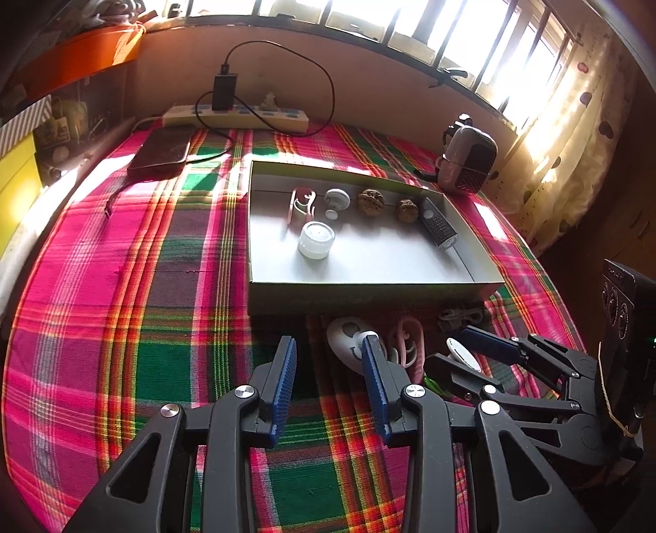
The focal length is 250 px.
What distance separates the spot at (238, 124) from the camera? Answer: roughly 34.3 cm
Is the spot at (451, 232) or is the spot at (196, 263) the farther one from the camera? Answer: the spot at (451, 232)
Is the gap between the camera and the spot at (366, 74) smaller than 85 cm? Answer: yep
